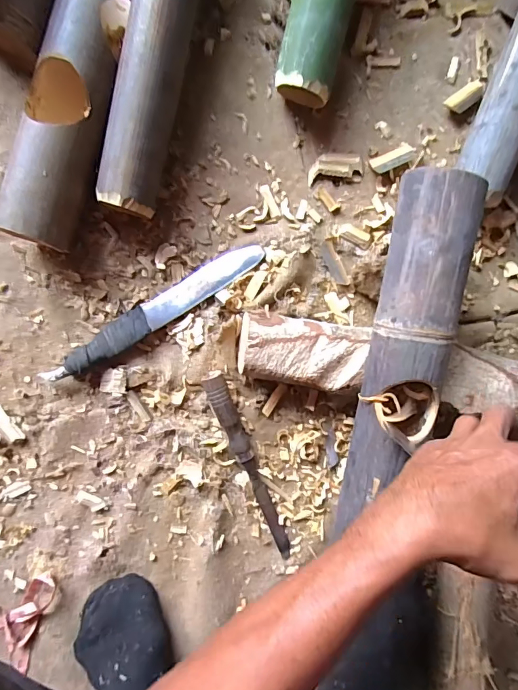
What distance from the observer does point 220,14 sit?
0.48 m

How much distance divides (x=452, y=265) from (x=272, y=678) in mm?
338

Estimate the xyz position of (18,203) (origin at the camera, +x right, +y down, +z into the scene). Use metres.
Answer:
(-0.228, -0.134, 0.403)

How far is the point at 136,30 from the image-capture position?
1.317ft

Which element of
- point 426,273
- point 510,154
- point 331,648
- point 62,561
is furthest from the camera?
point 62,561

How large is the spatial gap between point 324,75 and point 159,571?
0.59 m

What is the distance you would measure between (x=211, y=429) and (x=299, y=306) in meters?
0.18

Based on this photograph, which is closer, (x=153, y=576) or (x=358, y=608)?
(x=358, y=608)

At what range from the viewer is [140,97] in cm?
41.0

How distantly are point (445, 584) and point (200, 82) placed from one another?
635 mm

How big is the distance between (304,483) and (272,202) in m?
0.34

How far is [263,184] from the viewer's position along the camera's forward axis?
496 millimetres

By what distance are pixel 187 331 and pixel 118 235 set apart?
133mm

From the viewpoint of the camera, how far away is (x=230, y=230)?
49.8 cm

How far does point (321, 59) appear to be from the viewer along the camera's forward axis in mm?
432

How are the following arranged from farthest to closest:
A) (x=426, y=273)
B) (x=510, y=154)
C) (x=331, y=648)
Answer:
1. (x=510, y=154)
2. (x=426, y=273)
3. (x=331, y=648)

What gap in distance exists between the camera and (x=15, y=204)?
1.320 feet

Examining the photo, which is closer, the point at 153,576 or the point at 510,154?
the point at 510,154

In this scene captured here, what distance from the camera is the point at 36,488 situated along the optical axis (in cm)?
49.3

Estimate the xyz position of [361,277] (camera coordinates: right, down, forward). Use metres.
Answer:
(0.119, -0.078, 0.493)

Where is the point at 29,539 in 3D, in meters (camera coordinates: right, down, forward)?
(-0.268, 0.227, 0.495)

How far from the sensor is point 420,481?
11.34 inches

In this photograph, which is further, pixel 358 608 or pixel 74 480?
pixel 74 480
